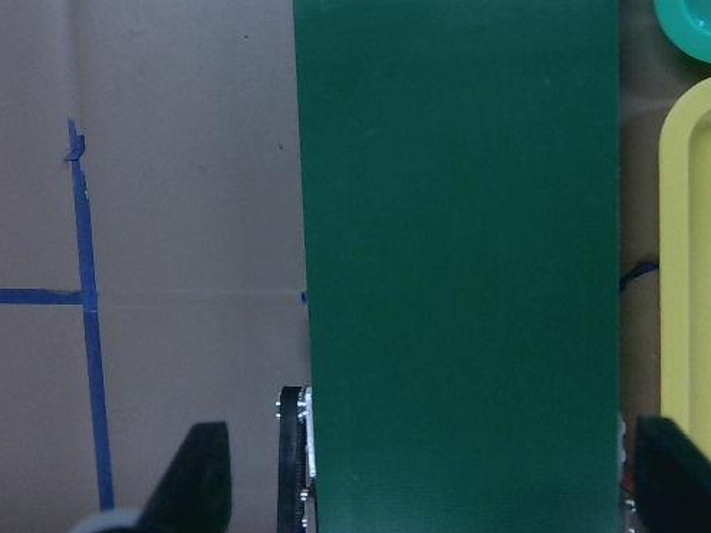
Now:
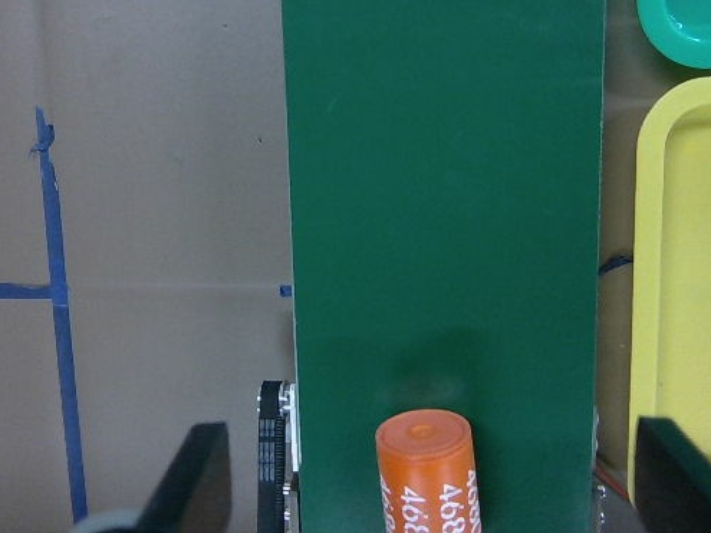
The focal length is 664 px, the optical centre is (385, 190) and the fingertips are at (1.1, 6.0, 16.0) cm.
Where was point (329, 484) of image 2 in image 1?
[345, 492]
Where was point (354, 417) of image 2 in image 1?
[368, 424]
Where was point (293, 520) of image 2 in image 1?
[310, 527]
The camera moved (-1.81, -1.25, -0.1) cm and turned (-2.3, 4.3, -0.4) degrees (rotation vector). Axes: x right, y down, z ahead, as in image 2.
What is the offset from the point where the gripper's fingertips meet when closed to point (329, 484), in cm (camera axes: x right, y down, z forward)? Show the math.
In image 1: (345, 492)
Lens distortion: small
Without the rotation = (345, 492) rotated by (2.3, -4.3, 0.4) degrees = (294, 462)
Parallax in x = 294 - 329 = -35 px
Pixels from centre = 294 - 385 = -91 px
Depth = (focal length * move right - pixels from centre * move ahead) / parallax = (664 * (-1.81) - (-91) * (-0.1)) / (-35) = (-1201.84 - 9.1) / (-35) = -1210.94 / (-35) = 34.6 cm
Right of the camera = (x - centre x) * depth / focal length = (329 - 385) * 34.6 / 664 = -2.9 cm
Down from the camera = (y - centre y) * depth / focal length = (484 - 190) * 34.6 / 664 = 15.3 cm
Offset = (right, down, depth) - fingertips = (-2.9, 15.3, 34.6) - (1.1, 6.0, 16.0) = (-4.0, 9.3, 18.6) cm
Between the fingers? no
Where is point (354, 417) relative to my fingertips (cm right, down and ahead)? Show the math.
In image 1: (368, 424)
Lens distortion: small
Without the rotation = (368, 424) rotated by (2.3, -4.3, 0.4) degrees = (317, 395)
Parallax in x = 317 - 354 = -37 px
Pixels from centre = 317 - 385 = -68 px
Depth = (focal length * move right - pixels from centre * move ahead) / parallax = (664 * (-1.81) - (-68) * (-0.1)) / (-37) = (-1201.84 - 6.8) / (-37) = -1208.64 / (-37) = 32.7 cm
Right of the camera = (x - centre x) * depth / focal length = (354 - 385) * 32.7 / 664 = -1.5 cm
Down from the camera = (y - centre y) * depth / focal length = (417 - 190) * 32.7 / 664 = 11.2 cm
Offset = (right, down, depth) - fingertips = (-1.5, 11.2, 32.7) - (1.1, 6.0, 16.0) = (-2.6, 5.2, 16.7) cm
Between the fingers? no
